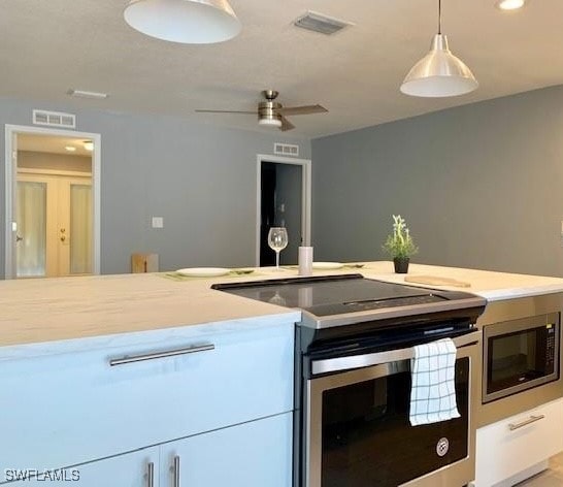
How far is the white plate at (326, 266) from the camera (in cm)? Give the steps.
Edges: (312, 265), (344, 266)
Real span ≈ 17.4 cm
Span in pixels = sqrt((344 - 312)^2 + (266 - 265)^2) = 32 px
Focal length ≈ 450 px
Distance = focal length * real span / span in pixels = 450 * 17.4 / 32 = 244.7 cm
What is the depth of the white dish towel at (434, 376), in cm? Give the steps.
Edges: (431, 342), (435, 423)
Real span ≈ 27.0 cm
Span in pixels = sqrt((435 - 431)^2 + (423 - 342)^2) = 81 px
Distance = focal length * real span / span in pixels = 450 * 27.0 / 81 = 150.0 cm
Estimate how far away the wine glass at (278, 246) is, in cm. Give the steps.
Edges: (277, 226), (277, 269)
Real span ≈ 20.2 cm
Span in pixels = 269 - 226 = 43 px
Distance = focal length * real span / span in pixels = 450 * 20.2 / 43 = 211.4 cm
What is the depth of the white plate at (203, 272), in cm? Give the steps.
Edges: (175, 272), (230, 271)
Real span ≈ 25.3 cm
Span in pixels = sqrt((230 - 175)^2 + (272 - 271)^2) = 55 px
Distance = focal length * real span / span in pixels = 450 * 25.3 / 55 = 207.0 cm
